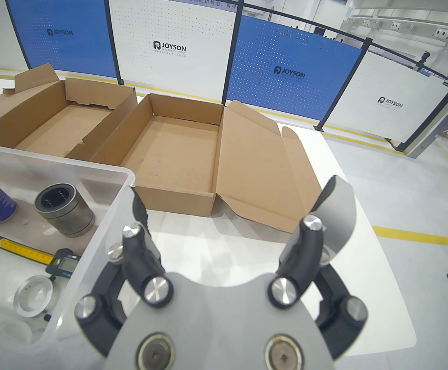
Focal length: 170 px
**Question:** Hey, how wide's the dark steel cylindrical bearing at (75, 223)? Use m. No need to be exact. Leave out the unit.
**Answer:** 0.05

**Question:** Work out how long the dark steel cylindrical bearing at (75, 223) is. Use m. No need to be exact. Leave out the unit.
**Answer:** 0.08

